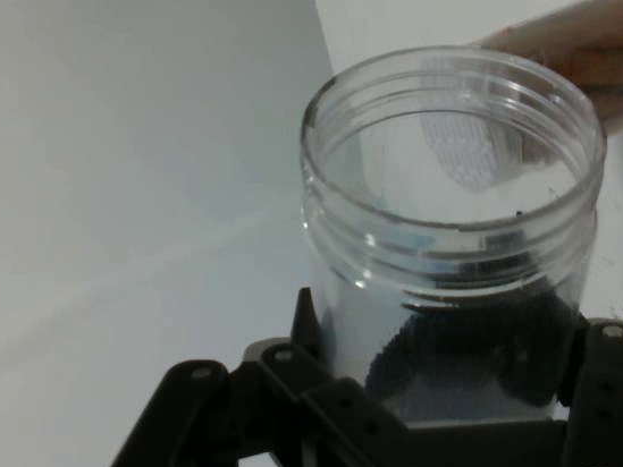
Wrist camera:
**Question:** does the spot at <226, 252> sit closer to the lens than the spot at <620, 3> does
Reply YES or NO.
**Answer:** NO

**Question:** Does the camera see the spot at <182, 163> from a shorter distance than the spot at <35, 68>? Reply YES or NO.
**Answer:** NO

**Question:** For the spot at <202, 132> and the spot at <615, 316>, whose distance to the camera is larger?
**Answer:** I think the spot at <202, 132>.

**Question:** Let me know the depth of the spot at <84, 297>.
**Answer:** About 917 mm from the camera.

